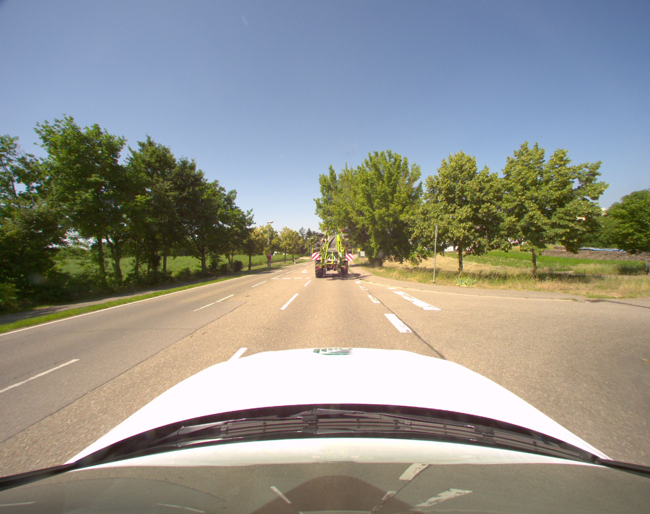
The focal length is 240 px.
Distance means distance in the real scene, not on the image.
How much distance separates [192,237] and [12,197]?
13.6 metres

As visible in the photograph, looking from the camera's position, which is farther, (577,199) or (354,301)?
(577,199)

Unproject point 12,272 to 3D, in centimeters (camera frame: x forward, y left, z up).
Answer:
(1104, 1440, -78)

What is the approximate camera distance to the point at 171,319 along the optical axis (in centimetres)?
611

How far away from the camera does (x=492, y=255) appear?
57.8m

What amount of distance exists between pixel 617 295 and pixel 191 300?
16.0 metres

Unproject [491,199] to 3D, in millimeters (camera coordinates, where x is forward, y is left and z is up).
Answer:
(16090, -10725, 3656)

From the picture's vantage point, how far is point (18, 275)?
11.5m

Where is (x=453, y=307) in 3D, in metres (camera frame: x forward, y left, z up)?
(7.04, -3.59, -1.48)

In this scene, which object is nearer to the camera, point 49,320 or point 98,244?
point 49,320

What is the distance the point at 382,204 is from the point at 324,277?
1351 centimetres

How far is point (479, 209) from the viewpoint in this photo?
16.3 metres

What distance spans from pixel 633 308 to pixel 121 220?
22.8 metres

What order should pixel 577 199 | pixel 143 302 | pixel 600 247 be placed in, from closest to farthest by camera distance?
pixel 143 302 → pixel 577 199 → pixel 600 247

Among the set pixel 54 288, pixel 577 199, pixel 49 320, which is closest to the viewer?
pixel 49 320

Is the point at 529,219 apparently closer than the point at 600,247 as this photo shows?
Yes

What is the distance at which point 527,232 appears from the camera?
15.5 m

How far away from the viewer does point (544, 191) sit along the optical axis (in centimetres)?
1434

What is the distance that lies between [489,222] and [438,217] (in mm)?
3232

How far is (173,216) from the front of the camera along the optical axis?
1855 cm

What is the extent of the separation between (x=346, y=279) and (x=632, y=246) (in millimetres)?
21523

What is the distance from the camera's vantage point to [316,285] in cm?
1213

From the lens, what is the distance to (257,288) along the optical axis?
11779mm
